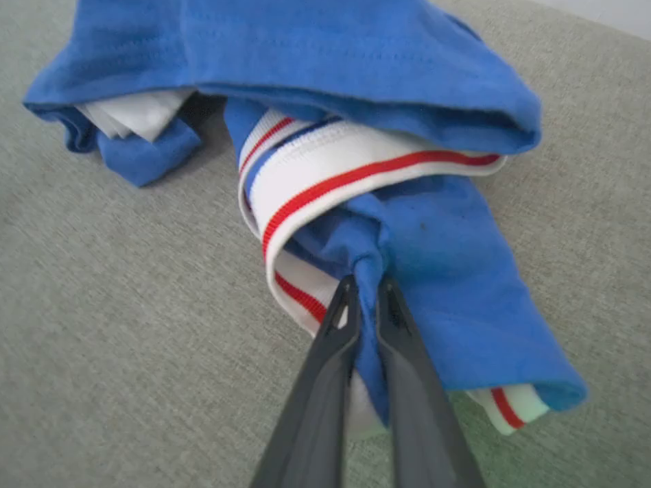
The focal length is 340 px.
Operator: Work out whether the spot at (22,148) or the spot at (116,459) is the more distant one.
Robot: Looking at the spot at (22,148) and the spot at (116,459), the one further back is the spot at (22,148).
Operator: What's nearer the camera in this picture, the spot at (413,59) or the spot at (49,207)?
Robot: In the depth comparison of the spot at (413,59) and the spot at (49,207), the closer one is the spot at (413,59).
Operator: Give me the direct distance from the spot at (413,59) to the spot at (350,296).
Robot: The spot at (350,296) lies at a distance from the spot at (413,59) of about 2.6 inches.
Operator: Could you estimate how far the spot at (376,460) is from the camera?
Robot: The spot at (376,460) lies at roughly 4.0 inches from the camera.
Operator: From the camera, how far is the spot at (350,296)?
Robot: Measured from the camera, the spot at (350,296) is 3.5 inches away.
